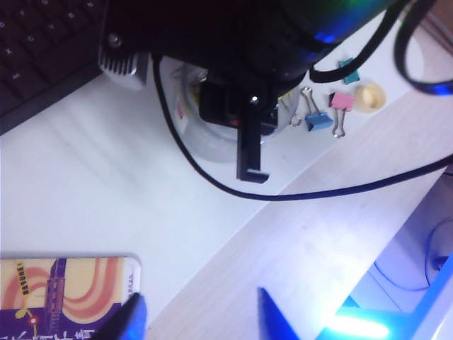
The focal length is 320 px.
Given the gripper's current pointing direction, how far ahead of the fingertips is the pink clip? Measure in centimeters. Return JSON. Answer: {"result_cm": 28.9}
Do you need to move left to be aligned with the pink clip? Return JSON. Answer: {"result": false}
